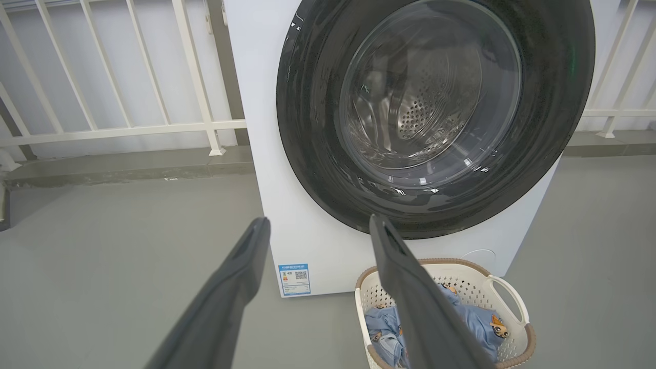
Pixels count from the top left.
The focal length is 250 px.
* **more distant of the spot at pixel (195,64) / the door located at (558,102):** spot at pixel (195,64)
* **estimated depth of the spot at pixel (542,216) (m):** 0.861
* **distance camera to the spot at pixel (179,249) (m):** 0.774
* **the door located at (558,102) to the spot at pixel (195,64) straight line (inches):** 46.6
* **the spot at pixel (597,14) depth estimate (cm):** 34.8
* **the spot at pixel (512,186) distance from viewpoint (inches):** 17.2
